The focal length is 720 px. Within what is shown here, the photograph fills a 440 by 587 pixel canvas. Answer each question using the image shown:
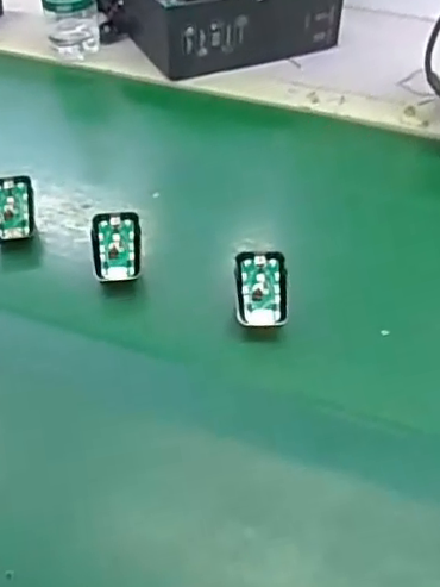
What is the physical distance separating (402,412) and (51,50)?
0.63 metres

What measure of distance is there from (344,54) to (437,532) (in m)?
0.67

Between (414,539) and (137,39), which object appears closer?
(414,539)

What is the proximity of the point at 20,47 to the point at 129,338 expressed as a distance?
1.619ft

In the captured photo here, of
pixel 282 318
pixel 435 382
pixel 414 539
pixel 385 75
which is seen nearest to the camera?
pixel 414 539

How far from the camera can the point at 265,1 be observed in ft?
2.88

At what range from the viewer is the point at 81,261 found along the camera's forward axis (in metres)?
0.69

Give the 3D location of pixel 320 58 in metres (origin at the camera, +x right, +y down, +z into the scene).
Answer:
(0.132, -0.310, 0.971)

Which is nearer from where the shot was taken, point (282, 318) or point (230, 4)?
point (282, 318)

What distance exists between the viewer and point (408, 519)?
490 mm

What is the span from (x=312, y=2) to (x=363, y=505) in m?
0.64

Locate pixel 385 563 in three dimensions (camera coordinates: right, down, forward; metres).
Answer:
(0.109, 0.179, 0.475)

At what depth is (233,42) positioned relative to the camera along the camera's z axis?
34.89 inches

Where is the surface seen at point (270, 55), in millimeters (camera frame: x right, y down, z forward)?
(63, -298, 916)

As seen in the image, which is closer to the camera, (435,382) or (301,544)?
(301,544)

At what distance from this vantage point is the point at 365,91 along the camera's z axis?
913 millimetres

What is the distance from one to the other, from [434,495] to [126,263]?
1.045 feet

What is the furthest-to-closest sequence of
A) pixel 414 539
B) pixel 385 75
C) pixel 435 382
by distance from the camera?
pixel 385 75, pixel 435 382, pixel 414 539

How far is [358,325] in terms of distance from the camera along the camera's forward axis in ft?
2.79

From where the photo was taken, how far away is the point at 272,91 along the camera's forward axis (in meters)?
0.87

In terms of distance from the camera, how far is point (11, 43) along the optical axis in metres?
0.95

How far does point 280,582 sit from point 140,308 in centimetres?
28.6

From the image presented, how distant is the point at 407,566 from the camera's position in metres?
0.47
